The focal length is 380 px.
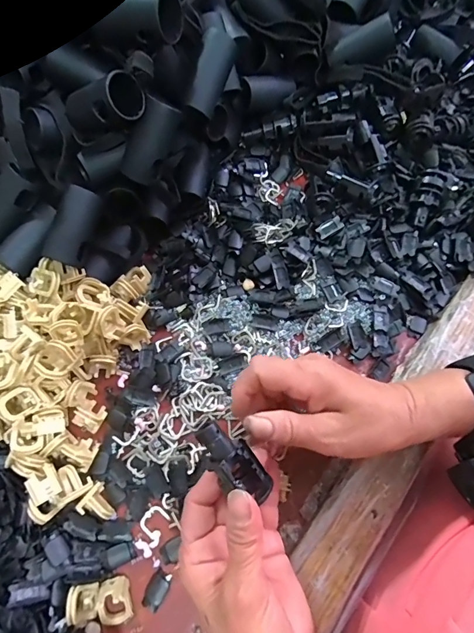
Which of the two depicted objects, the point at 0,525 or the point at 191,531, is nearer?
the point at 191,531

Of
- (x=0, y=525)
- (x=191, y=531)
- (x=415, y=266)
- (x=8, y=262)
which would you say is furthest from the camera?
(x=415, y=266)

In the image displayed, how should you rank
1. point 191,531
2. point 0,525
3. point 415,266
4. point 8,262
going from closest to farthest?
point 191,531 < point 0,525 < point 8,262 < point 415,266

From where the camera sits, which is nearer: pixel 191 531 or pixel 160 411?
pixel 191 531

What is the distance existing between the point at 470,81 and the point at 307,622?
1.759 feet

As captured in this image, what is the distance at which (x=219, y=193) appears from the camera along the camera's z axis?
0.380 metres

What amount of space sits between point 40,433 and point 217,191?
0.263 m

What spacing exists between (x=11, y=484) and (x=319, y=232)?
0.320 metres

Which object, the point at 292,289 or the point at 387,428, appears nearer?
the point at 387,428

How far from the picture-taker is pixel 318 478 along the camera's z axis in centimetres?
30.0

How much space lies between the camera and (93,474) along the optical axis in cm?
28.6

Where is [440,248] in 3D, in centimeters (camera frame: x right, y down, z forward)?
(18.8, -6.2, 35.5)

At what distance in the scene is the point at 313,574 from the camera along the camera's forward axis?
263mm

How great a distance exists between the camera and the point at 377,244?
0.357 m

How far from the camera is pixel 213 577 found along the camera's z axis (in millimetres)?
214

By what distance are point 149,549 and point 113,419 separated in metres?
0.097

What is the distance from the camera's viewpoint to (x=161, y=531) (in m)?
0.282

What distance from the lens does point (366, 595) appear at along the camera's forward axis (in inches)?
11.12

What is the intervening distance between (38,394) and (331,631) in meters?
0.260

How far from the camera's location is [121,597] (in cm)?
25.2

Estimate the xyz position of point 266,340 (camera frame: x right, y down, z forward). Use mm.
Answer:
(26, 21, 333)

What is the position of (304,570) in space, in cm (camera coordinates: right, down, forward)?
(4.6, 17.4, 26.4)

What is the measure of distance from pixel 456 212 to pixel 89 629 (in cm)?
43.8
